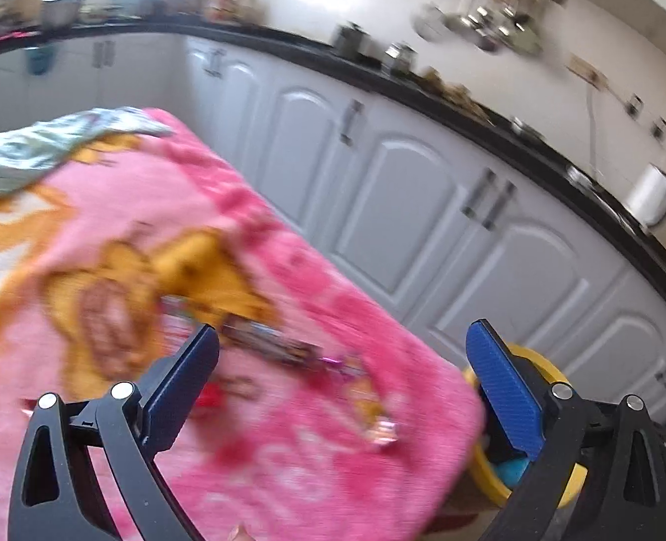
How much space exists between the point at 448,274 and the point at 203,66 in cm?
132.0

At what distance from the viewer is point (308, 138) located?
2.917ft

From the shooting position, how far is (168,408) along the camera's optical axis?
7.2 centimetres

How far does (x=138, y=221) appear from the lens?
0.286m

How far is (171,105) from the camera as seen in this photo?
133.9cm

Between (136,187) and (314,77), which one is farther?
(314,77)

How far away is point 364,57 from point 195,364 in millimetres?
1462

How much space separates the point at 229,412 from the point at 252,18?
211.2 centimetres

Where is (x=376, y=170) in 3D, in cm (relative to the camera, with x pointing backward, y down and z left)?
(-79.4, -26.9, -11.9)

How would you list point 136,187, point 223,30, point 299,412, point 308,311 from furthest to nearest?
point 223,30 → point 136,187 → point 308,311 → point 299,412

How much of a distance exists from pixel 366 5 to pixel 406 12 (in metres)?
0.220

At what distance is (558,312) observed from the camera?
613mm

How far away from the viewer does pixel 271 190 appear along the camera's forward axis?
108.2 cm

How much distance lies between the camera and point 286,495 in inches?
6.29

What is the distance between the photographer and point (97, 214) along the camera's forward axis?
0.268 m

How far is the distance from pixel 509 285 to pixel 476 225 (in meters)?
0.178

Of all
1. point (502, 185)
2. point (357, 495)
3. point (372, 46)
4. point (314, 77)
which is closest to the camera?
point (357, 495)

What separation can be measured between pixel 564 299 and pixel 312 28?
166.1 cm

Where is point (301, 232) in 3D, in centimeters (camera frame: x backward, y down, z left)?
(-106.6, -13.3, 11.0)

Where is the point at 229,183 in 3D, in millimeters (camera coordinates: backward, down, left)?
(-389, -117, 142)

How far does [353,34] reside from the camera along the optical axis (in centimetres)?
104.3

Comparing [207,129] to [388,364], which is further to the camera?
[207,129]

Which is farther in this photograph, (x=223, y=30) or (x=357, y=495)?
(x=223, y=30)
